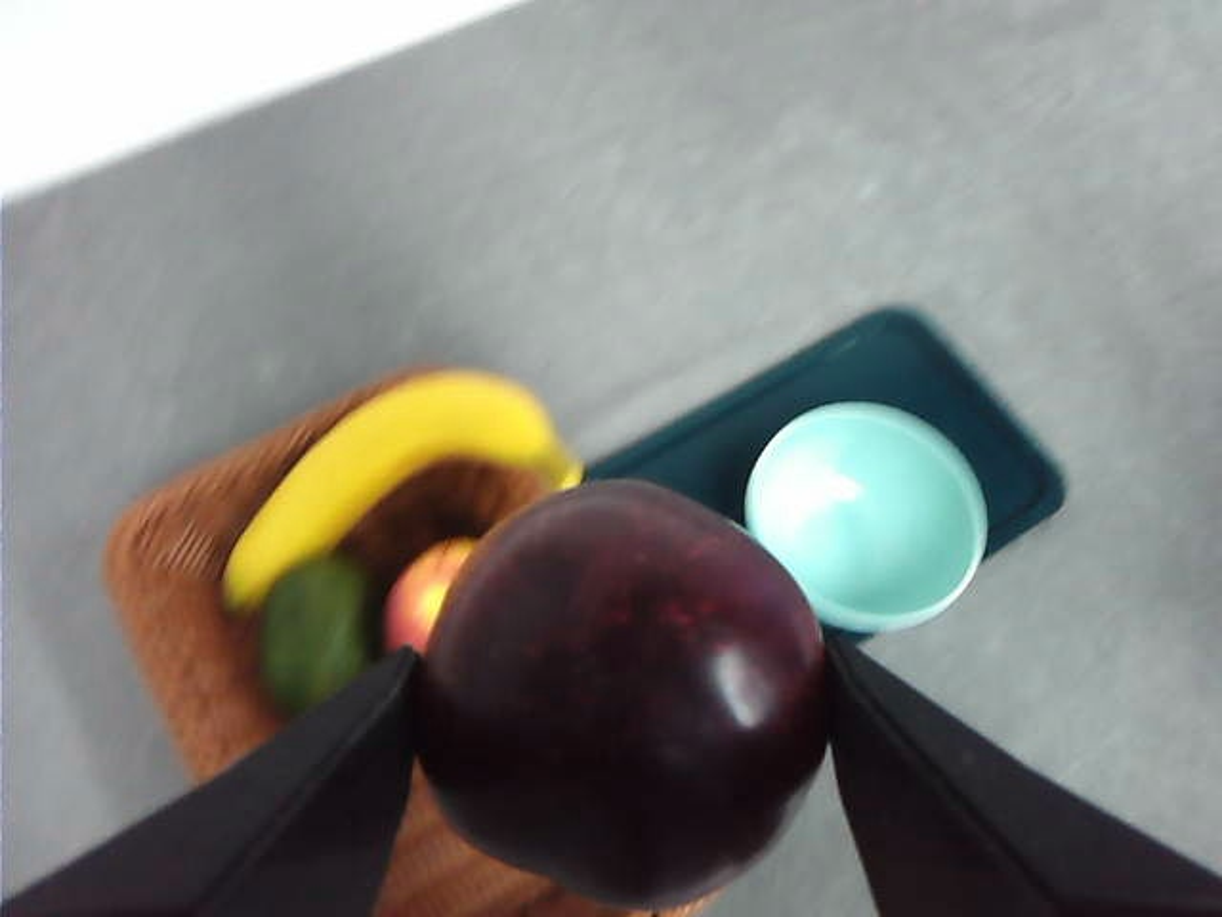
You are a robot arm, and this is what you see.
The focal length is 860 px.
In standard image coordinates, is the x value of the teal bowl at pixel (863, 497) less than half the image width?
No
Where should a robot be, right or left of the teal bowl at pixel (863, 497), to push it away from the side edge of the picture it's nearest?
Right
